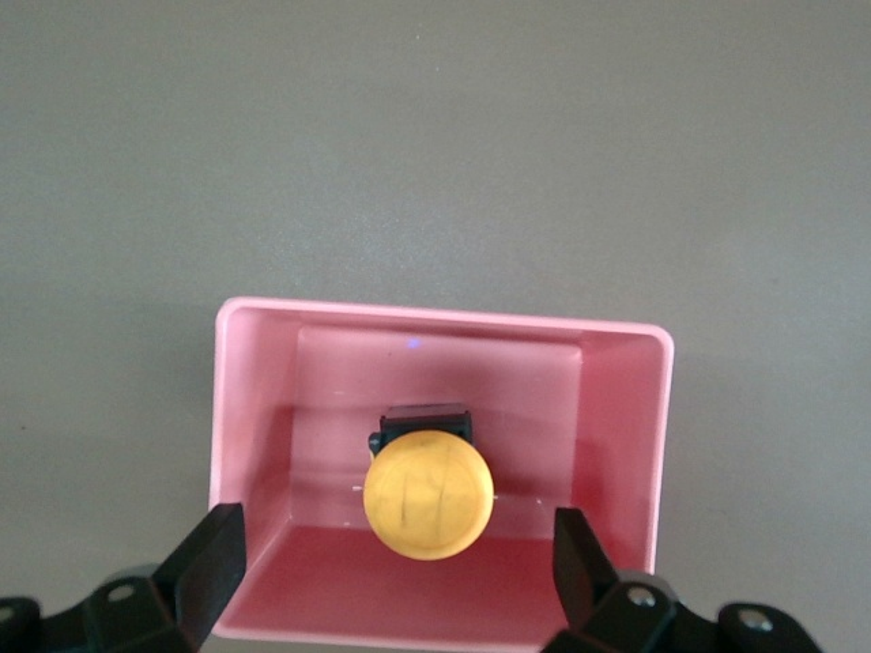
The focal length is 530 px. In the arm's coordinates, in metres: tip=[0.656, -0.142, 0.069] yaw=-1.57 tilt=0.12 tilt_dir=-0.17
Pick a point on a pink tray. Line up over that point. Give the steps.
Pink tray: at (564, 395)
Where the gripper would land: (404, 520)
Gap right in the picture ≈ 0.069 m
Gap up in the picture ≈ 0.029 m
Picture right, in the arm's axes = (cos(yaw), sin(yaw)) = (cos(-1.57), sin(-1.57)) = (0.001, -1.000)
Picture up, in the arm's axes = (-sin(yaw), cos(yaw)) = (1.000, 0.001)
Move = gap right × picture right + gap up × picture up = 0.069 × (0.001, -1.000) + 0.029 × (1.000, 0.001) = (0.029, -0.069) m
New position = tip + move = (0.656, -0.142) + (0.029, -0.069) = (0.685, -0.211) m
Distance to move = √(0.029² + (-0.069)²) = 0.075 m
Lined up before the move (within 0.02 m)? 0.075 ≥ 0.02, so no
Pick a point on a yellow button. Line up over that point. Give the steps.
Yellow button: at (428, 490)
Where the gripper would land: (404, 520)
Gap right in the picture ≈ 0.007 m
Gap up in the picture ≈ 0.012 m
Picture right, in the arm's axes = (cos(yaw), sin(yaw)) = (cos(-1.57), sin(-1.57)) = (0.001, -1.000)
Picture up, in the arm's axes = (-sin(yaw), cos(yaw)) = (1.000, 0.001)
Move = gap right × picture right + gap up × picture up = 0.007 × (0.001, -1.000) + 0.012 × (1.000, 0.001) = (0.012, -0.007) m
New position = tip + move = (0.656, -0.142) + (0.012, -0.007) = (0.668, -0.149) m
Distance to move = √(0.012² + (-0.007)²) = 0.014 m
Lined up before the move (within 0.02 m)? 0.014 < 0.02, so yes
